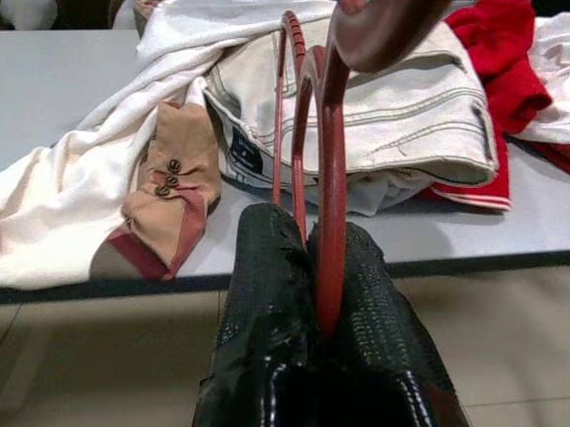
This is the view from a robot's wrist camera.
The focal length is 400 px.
is the spot at pixel [264, 239] more distant from the lens than the spot at pixel [423, 237]
[a] Yes
[b] No
-> [b]
Need to know how much deeper the spot at pixel [498, 22] is than the spot at pixel [101, 243].
[a] 18cm
[b] 34cm
-> [a]
Find the depth of the spot at pixel [265, 251].
[a] 3cm
[b] 5cm
[c] 7cm
-> [c]
What's the distance to the spot at pixel [142, 211] from the camera position?
[a] 25cm
[b] 43cm
-> [a]
Estimate the real-world distance between the spot at pixel [101, 243] and the spot at pixel [264, 239].
[a] 78cm
[b] 40cm
[c] 21cm
-> [c]
